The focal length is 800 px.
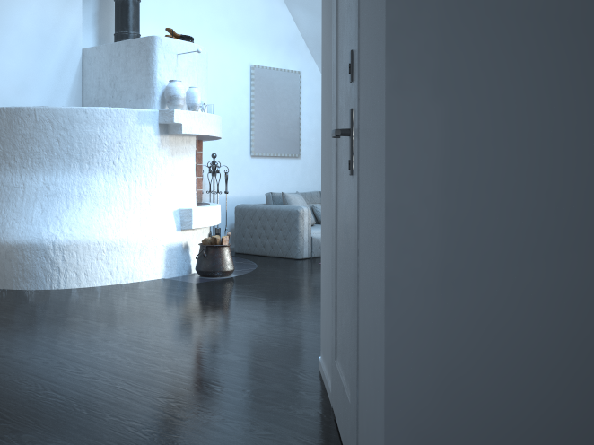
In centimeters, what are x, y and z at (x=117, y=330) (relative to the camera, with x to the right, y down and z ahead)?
(-113, 68, 498)

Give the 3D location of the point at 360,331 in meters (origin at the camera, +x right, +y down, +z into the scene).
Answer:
(0.19, 0.32, 2.42)

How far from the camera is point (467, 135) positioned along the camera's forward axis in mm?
1737

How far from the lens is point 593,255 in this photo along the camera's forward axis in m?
1.57

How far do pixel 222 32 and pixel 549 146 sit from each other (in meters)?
8.68

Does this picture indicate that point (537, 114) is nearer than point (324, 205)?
Yes

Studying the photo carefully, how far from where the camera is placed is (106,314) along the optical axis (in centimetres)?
553

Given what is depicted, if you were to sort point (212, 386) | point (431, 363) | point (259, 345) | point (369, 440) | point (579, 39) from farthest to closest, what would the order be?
point (259, 345), point (212, 386), point (369, 440), point (431, 363), point (579, 39)

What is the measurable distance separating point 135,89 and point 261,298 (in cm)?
261

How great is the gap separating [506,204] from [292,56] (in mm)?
9468

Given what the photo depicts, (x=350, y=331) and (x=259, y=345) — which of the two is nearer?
(x=350, y=331)

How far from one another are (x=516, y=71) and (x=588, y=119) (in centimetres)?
18

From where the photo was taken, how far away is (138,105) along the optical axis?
7.57 metres

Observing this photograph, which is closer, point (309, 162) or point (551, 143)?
point (551, 143)

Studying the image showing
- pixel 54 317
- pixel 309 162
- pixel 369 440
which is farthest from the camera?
pixel 309 162

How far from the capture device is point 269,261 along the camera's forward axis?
9.01m

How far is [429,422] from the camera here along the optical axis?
1837 millimetres

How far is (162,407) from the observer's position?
3.37 meters

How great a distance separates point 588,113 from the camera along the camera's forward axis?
5.14 feet

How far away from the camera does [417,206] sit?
1.83 meters

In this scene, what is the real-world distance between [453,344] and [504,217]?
12.1 inches

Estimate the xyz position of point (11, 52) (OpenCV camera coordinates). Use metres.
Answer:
(-2.80, -1.67, 7.55)

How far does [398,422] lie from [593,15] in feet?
3.22
